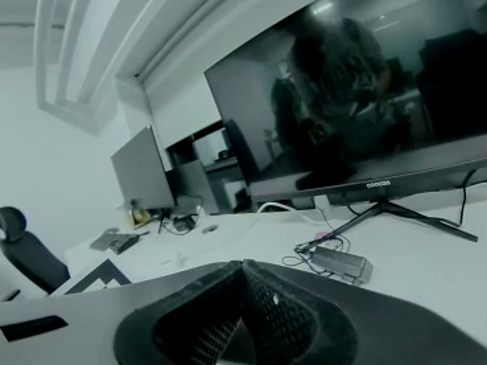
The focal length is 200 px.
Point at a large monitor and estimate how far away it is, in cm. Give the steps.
Position in the image: (140, 169)
Edge pixels: (130, 141), (152, 208)
Size in pixels = sqrt((152 - 130)**2 + (208 - 141)**2) = 71 px
Actual size ~ 35.1 cm
Distance = focal length * actual size / size in pixels = 200 * 35.1 / 71 = 98.9 cm
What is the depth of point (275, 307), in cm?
7.5
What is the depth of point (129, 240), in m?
0.801
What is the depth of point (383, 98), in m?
0.280
